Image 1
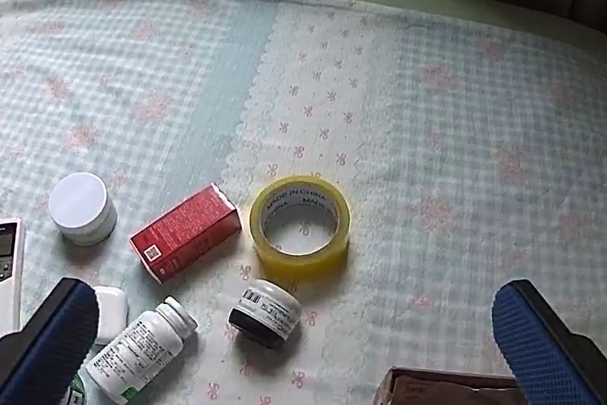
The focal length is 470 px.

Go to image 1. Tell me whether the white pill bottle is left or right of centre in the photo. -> left
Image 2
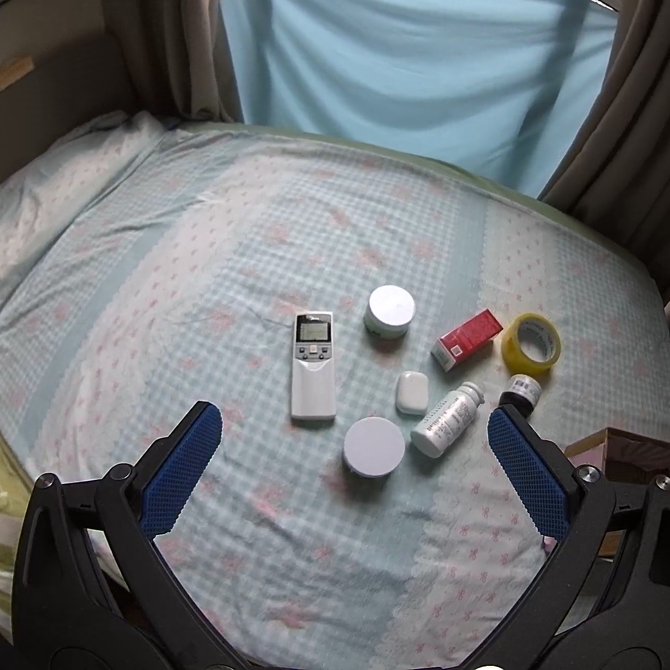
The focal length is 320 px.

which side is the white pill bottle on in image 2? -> right
